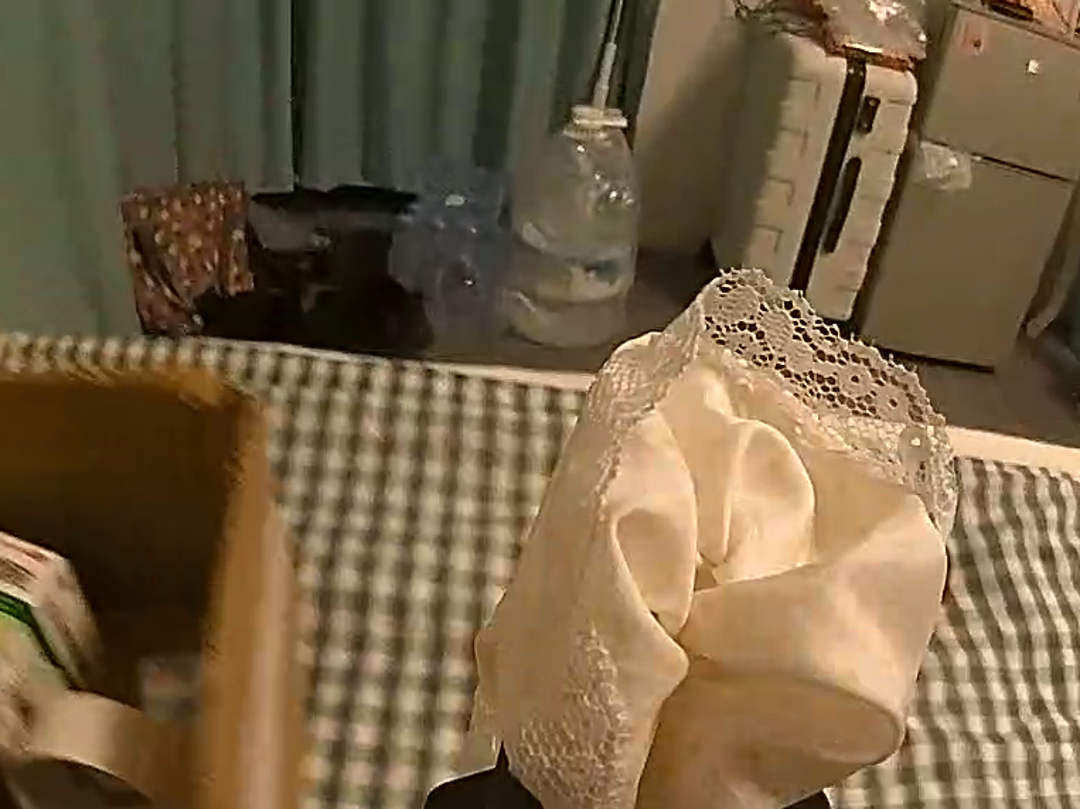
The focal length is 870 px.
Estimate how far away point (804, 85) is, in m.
1.48
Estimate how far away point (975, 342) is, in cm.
186.9
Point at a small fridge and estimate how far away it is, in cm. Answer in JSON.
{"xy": [1011, 98], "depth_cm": 148.5}
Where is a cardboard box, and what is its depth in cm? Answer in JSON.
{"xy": [139, 474], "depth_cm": 30.3}
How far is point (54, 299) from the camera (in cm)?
108.0
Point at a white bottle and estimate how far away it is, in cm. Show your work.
Location: (571, 187)
Edges: (513, 222), (637, 230)
Span in pixels = sqrt((637 - 513)^2 + (230 - 222)^2) = 124 px
Actual span ≈ 23.3 cm
Depth = focal length * actual span / span in pixels = 870 * 23.3 / 124 = 163.5 cm
